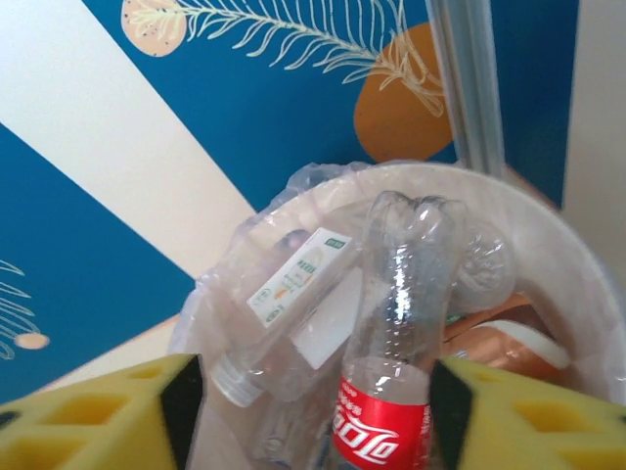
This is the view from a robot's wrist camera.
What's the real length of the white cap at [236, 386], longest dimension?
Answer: about 4 cm
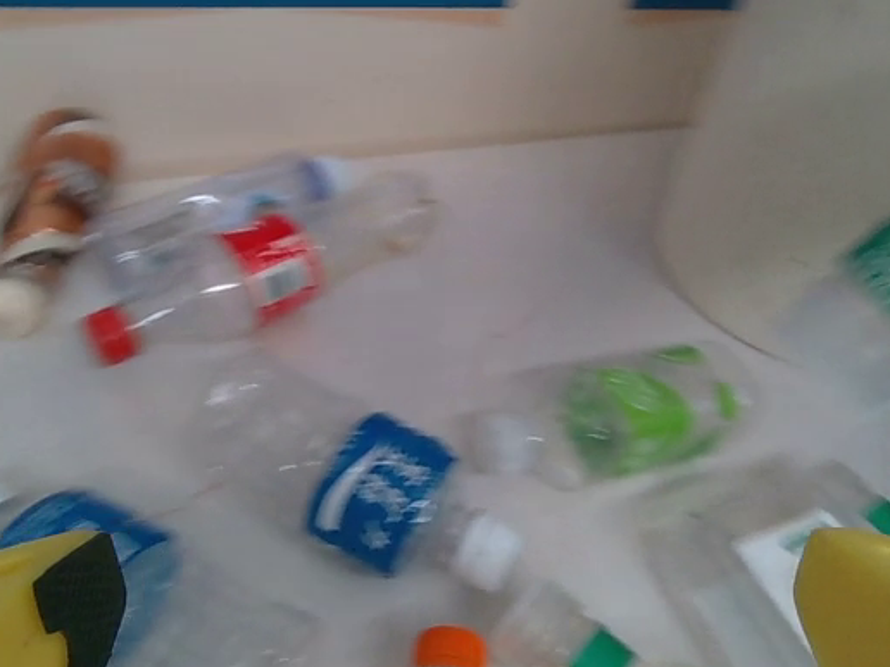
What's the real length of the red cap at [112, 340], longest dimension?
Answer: about 3 cm
